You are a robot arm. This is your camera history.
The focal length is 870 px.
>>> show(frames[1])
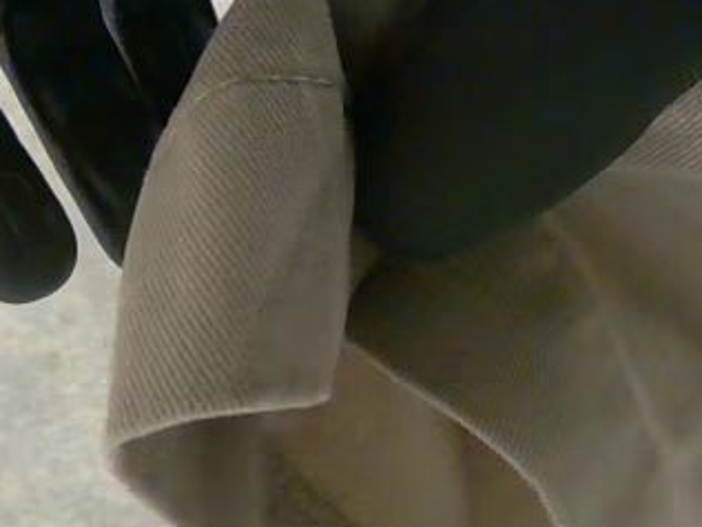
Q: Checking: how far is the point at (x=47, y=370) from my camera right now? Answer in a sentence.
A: I'd say 0.689 m.
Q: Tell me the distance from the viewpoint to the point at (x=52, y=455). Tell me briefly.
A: 0.683 m or so.
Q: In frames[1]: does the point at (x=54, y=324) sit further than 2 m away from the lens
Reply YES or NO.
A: NO
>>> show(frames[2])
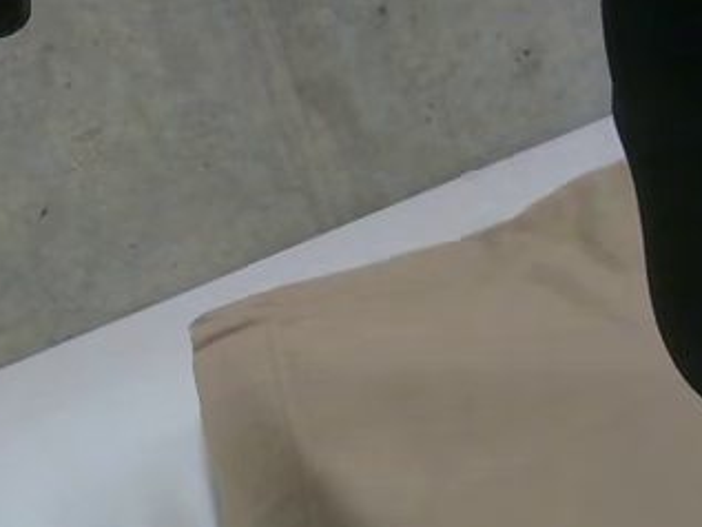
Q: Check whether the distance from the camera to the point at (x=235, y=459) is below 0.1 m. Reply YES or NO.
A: NO
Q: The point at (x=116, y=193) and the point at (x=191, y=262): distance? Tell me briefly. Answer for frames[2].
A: Roughly 0.081 m.
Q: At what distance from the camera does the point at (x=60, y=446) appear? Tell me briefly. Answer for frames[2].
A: 0.432 m.
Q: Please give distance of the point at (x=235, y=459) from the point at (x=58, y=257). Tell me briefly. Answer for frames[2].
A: roughly 0.358 m
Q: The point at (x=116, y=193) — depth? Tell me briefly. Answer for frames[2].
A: Somewhere near 0.655 m.
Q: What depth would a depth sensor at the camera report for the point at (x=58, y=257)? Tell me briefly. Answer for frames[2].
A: Depth: 0.646 m.
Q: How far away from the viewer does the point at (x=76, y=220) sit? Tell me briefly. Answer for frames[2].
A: 0.647 m, roughly.
